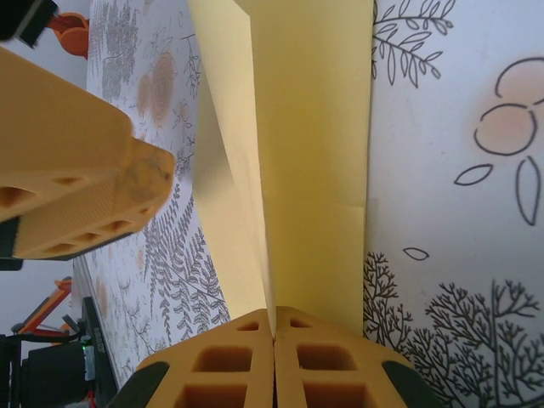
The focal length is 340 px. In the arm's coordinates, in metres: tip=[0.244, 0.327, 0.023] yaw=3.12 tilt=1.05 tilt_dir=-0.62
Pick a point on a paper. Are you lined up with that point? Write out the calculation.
Paper: pixel (301, 53)
Spot straight below the gripper: (304, 318)
Error right in the image: about 0.008 m
Error up in the image: about 0.075 m
Image right, in the arm's axes = (cos(yaw), sin(yaw)) = (cos(3.12), sin(3.12)) = (-1.000, 0.022)
Image up, in the arm's axes = (-sin(yaw), cos(yaw)) = (-0.022, -1.000)
Move = error right * image right + error up * image up = 0.008 * (-1.000, 0.022) + 0.075 * (-0.022, -1.000) = (-0.010, -0.075) m
Goal = tip + move = (0.244, 0.327) + (-0.010, -0.075) = (0.234, 0.252) m
Distance to move = sqrt((-0.010)^2 + (-0.075)^2) = 0.076 m
Lined up (within 0.02 m)? 0.076 >= 0.02, so no
